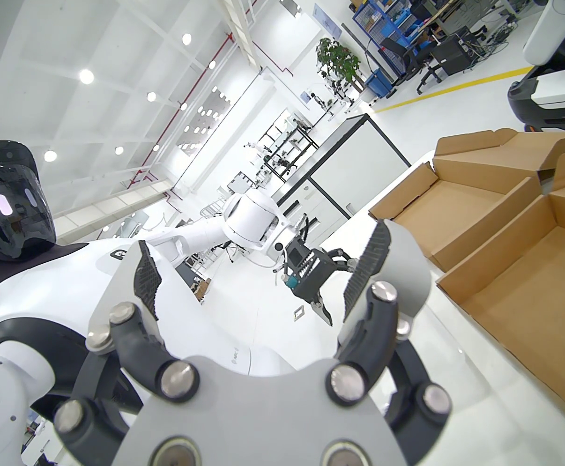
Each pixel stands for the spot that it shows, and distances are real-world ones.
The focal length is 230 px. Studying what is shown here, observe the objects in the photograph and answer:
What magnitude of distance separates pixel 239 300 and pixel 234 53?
568.6 cm

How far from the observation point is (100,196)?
509.8 cm

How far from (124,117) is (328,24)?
4.398 meters

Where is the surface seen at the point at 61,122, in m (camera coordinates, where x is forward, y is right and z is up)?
(3.189, -3.588, 1.804)

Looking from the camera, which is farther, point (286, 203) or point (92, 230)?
point (92, 230)

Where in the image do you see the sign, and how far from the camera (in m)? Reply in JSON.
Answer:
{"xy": [326, 18], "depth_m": 4.001}

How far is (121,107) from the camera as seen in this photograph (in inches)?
155.49

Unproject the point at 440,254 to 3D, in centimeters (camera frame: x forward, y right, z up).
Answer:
(41.3, 28.1, -3.9)

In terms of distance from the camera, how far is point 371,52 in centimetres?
400.6

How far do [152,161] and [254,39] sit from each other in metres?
3.971

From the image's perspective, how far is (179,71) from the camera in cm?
447.1

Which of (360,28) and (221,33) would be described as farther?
(221,33)

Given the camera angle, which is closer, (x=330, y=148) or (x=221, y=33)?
(x=330, y=148)

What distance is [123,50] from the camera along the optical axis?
3224 mm

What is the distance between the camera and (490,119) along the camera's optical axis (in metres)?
1.812

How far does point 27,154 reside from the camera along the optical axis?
0.368m

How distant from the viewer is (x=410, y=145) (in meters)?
2.620

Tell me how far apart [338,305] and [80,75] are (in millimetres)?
4703
